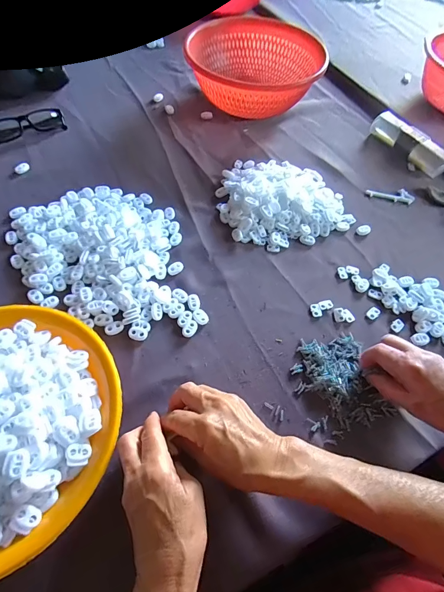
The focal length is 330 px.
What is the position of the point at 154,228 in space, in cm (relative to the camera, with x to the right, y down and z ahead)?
(-9.8, -9.7, 47.8)

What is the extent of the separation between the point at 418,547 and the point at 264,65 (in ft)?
2.884

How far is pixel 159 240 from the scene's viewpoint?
1.540ft

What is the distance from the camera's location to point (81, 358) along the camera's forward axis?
0.349 m

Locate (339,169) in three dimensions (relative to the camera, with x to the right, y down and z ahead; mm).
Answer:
(211, -226, 591)

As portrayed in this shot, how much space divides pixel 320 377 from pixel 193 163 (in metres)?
0.412

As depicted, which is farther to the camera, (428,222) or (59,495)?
(428,222)

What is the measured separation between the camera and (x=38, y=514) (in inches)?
11.02

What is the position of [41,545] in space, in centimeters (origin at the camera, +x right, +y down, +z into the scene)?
(-14.6, 20.2, 26.7)

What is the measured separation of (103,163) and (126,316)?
31.3 centimetres

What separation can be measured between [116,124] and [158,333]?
17.84 inches

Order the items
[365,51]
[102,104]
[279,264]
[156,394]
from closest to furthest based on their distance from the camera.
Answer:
[156,394] → [279,264] → [102,104] → [365,51]

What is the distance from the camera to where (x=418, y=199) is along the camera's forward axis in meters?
0.559

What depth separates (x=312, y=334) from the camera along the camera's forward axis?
0.416 m

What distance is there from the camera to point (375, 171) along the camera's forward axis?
23.77 inches

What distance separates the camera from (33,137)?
0.597m

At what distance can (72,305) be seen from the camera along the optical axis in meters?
0.413

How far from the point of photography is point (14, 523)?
271 millimetres

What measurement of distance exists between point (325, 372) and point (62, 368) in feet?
0.939

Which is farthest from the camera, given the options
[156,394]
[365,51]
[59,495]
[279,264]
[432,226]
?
[365,51]

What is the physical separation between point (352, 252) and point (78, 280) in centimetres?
39.2

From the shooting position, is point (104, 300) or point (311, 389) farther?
point (104, 300)
